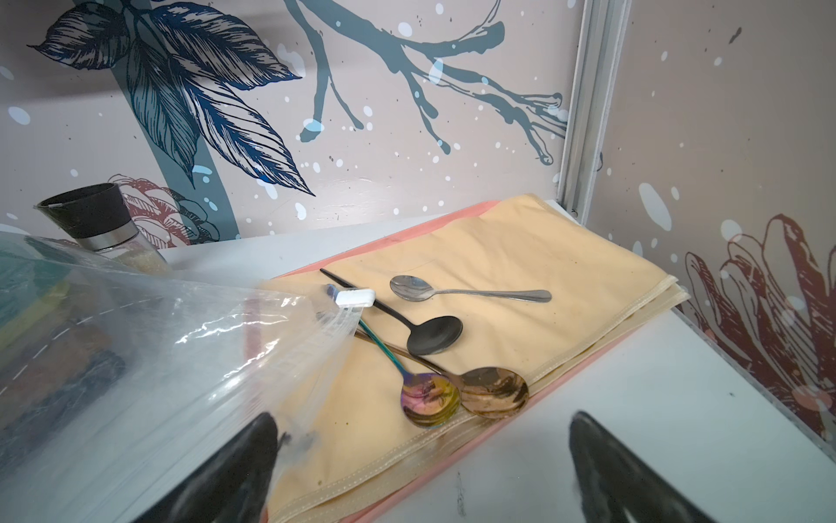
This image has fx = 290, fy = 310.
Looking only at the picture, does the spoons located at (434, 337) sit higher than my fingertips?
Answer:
Yes
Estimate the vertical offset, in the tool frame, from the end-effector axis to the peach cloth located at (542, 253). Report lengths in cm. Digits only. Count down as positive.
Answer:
+6.3
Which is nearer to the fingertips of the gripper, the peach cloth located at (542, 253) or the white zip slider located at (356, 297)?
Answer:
white zip slider
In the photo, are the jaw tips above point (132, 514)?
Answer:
Yes
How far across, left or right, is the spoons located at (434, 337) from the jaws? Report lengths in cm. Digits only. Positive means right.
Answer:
+1.2
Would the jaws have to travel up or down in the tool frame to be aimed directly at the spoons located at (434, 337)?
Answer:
down
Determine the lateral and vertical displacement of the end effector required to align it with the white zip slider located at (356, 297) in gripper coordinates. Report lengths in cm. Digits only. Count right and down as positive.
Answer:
[-5.3, +4.5]
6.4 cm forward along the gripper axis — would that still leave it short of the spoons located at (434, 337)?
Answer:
Yes
